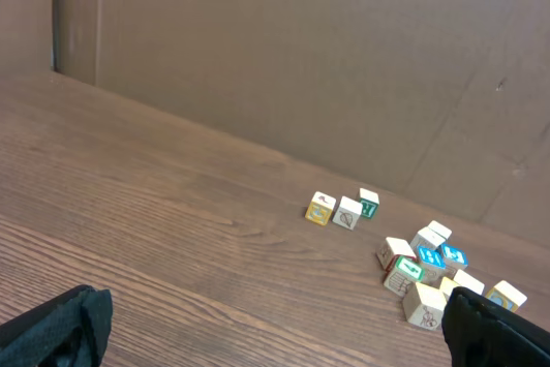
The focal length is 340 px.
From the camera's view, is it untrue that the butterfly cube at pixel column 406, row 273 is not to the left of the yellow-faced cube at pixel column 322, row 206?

no

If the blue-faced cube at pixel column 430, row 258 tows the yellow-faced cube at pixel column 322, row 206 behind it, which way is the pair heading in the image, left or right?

right

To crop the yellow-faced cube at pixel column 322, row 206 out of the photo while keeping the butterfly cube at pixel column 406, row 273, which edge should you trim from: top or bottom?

top

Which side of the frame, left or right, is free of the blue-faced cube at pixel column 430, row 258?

left

